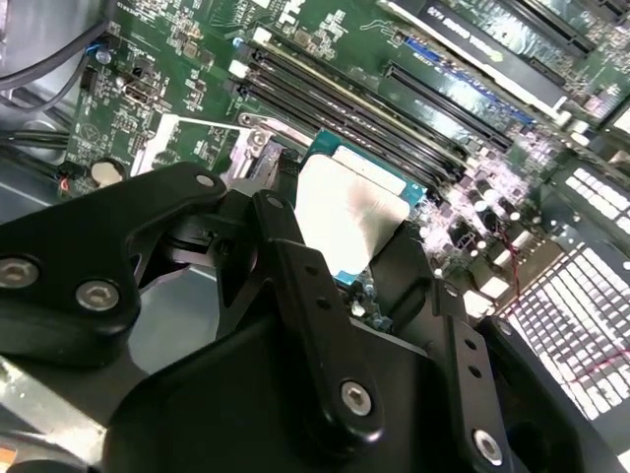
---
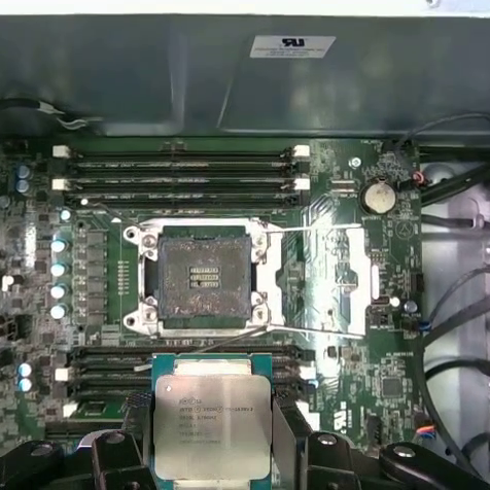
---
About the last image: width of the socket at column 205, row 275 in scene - 57 millimeters
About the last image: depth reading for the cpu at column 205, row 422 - 149 millimeters
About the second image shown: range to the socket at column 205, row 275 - 260 millimeters
